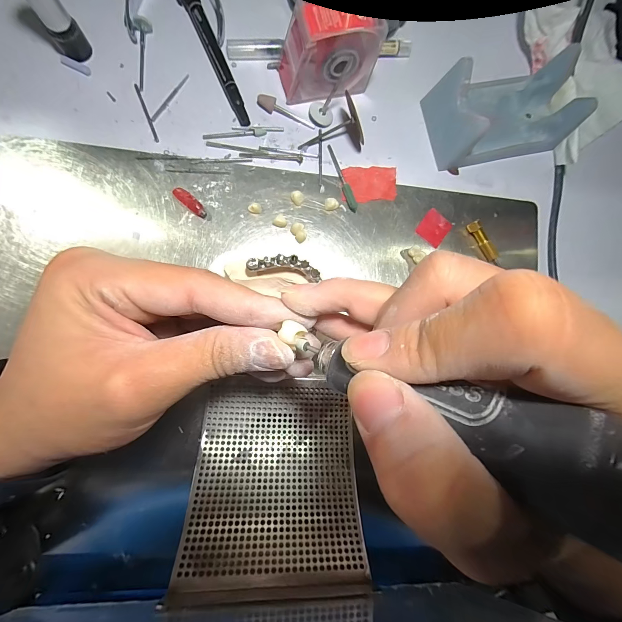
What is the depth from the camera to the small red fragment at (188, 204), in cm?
20.7
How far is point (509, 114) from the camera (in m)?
0.20
